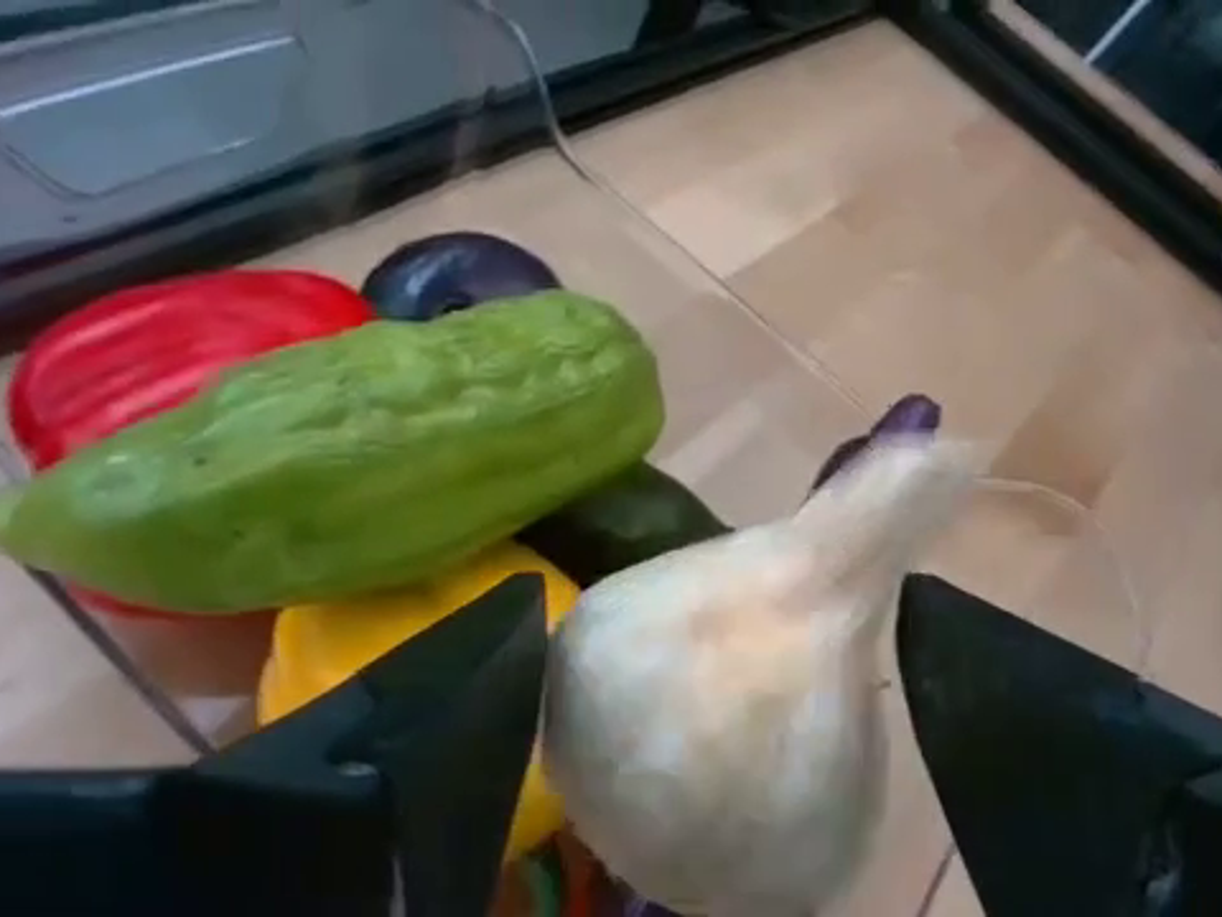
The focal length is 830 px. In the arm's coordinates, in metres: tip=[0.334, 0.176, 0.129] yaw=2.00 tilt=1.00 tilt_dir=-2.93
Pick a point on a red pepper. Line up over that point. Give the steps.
Red pepper: pixel (151, 345)
Where the gripper would land: (730, 610)
Error right in the image ≈ -0.102 m
Error up in the image ≈ 0.073 m
Image right, in the arm's axes = (cos(yaw), sin(yaw)) = (cos(2.00), sin(2.00)) = (-0.416, 0.909)
Image up, in the arm's axes = (-sin(yaw), cos(yaw)) = (-0.909, -0.416)
Move = error right × image right + error up × image up = -0.102 × (-0.416, 0.909) + 0.073 × (-0.909, -0.416) = (-0.024, -0.123) m
New position = tip + move = (0.334, 0.176) + (-0.024, -0.123) = (0.310, 0.053) m
Length of the move = √((-0.024)² + (-0.123)²) = 0.125 m
Lined up already (within 0.02 m)? 0.125 ≥ 0.02, so no
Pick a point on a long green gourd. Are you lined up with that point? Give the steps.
Long green gourd: pixel (344, 459)
Where the gripper would land: (730, 610)
Error right in the image ≈ -0.054 m
Error up in the image ≈ 0.028 m
Image right, in the arm's axes = (cos(yaw), sin(yaw)) = (cos(2.00), sin(2.00)) = (-0.416, 0.909)
Image up, in the arm's axes = (-sin(yaw), cos(yaw)) = (-0.909, -0.416)
Move = error right × image right + error up × image up = -0.054 × (-0.416, 0.909) + 0.028 × (-0.909, -0.416) = (-0.003, -0.061) m
New position = tip + move = (0.334, 0.176) + (-0.003, -0.061) = (0.331, 0.115) m
Length of the move = √((-0.003)² + (-0.061)²) = 0.061 m
Lined up (within 0.02 m)? 0.061 ≥ 0.02, so no
